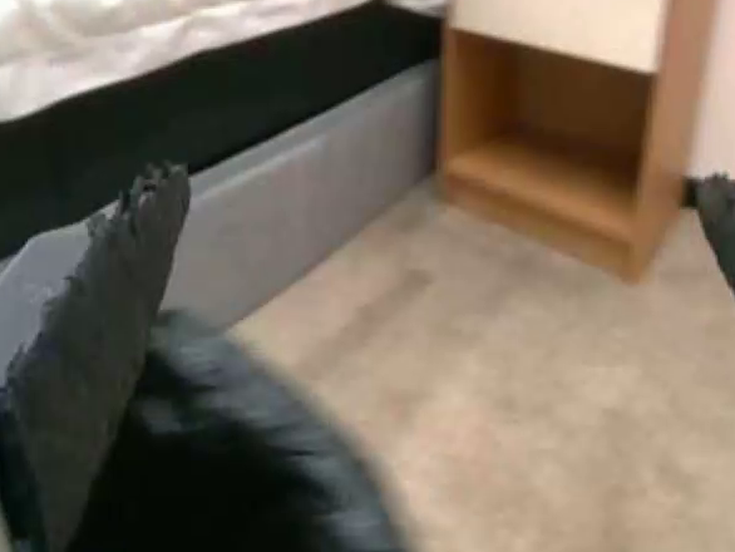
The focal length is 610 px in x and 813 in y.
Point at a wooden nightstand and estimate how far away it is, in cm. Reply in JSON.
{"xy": [577, 77], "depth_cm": 130.4}
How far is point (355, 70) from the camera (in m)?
1.086
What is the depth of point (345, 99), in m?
1.084
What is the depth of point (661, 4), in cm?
91.4
